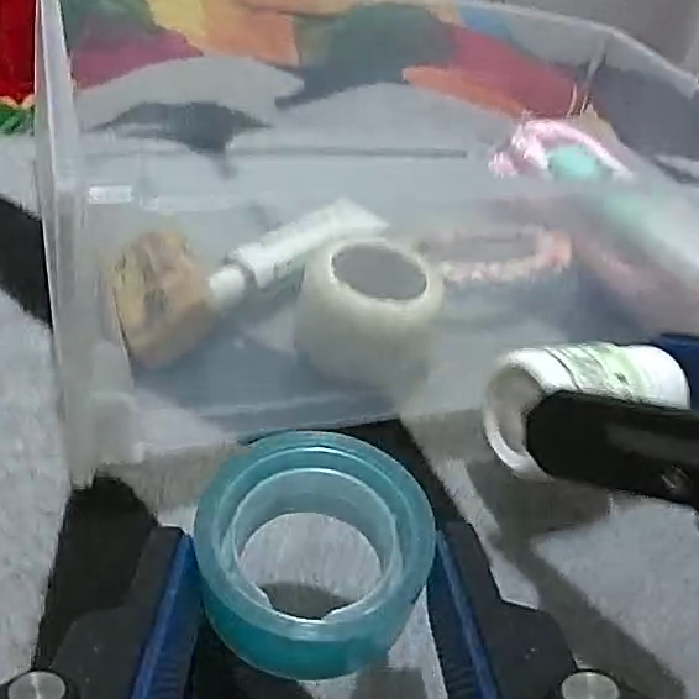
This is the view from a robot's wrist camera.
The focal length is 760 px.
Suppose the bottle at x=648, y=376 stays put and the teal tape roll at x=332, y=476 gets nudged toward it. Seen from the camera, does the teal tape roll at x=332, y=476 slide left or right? right
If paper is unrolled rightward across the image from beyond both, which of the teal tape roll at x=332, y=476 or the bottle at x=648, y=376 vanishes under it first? the teal tape roll
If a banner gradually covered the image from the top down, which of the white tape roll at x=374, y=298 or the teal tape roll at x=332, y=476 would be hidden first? the white tape roll
